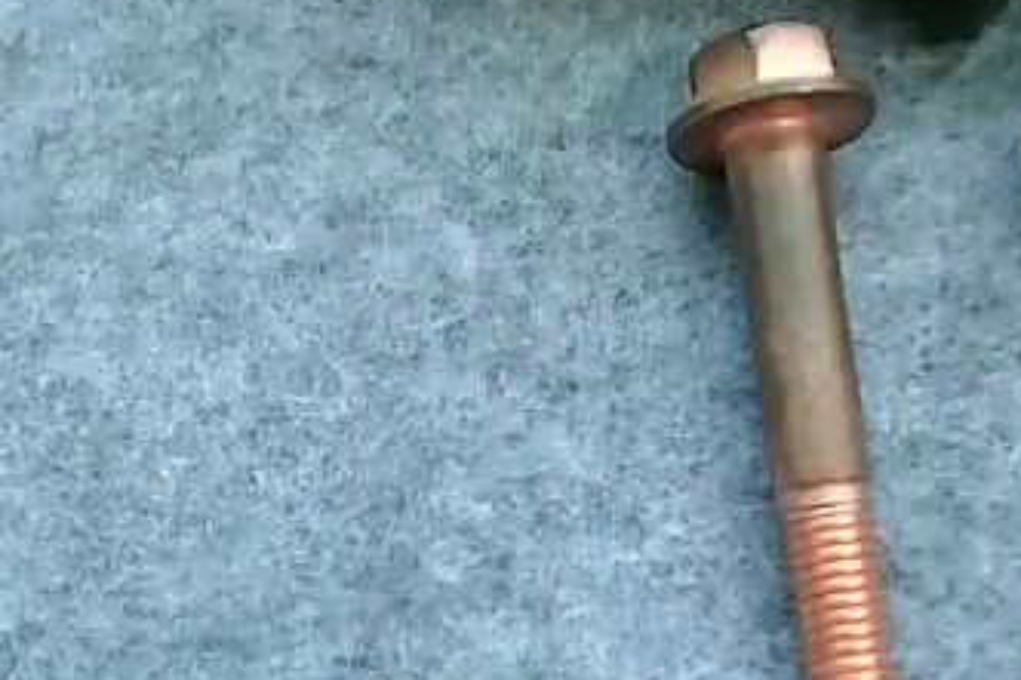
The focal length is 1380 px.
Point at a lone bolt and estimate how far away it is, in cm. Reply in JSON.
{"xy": [804, 395], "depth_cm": 13.3}
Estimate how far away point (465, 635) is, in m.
0.142
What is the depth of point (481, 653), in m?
0.141
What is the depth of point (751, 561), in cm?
13.9
